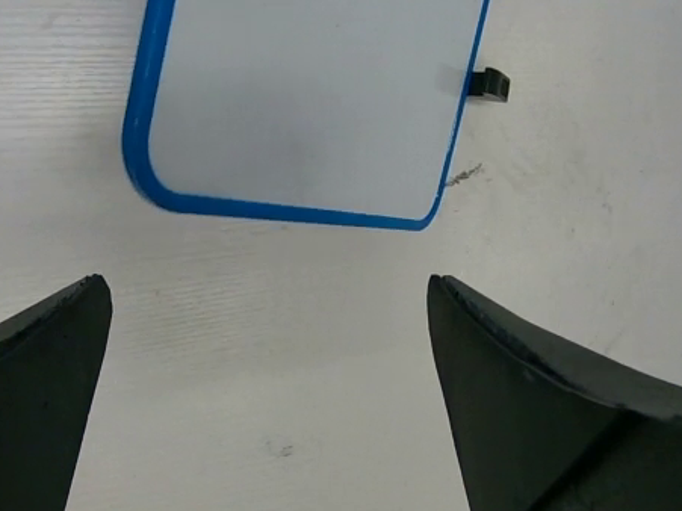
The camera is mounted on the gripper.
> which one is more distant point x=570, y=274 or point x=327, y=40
Point x=570, y=274.
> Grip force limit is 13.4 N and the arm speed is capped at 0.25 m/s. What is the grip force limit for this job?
13.4 N
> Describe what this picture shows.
Two dark gripper fingers reach over a pale, scuffed surface toward a white board with a blue rim and a small black piece at its right edge.
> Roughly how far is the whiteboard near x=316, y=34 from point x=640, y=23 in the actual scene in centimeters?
Roughly 27.0 cm.
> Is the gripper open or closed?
The gripper is open.
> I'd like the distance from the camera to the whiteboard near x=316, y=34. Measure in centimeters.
Roughly 19.8 cm.
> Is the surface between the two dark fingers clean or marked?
It is marked with a few small dark smudges.
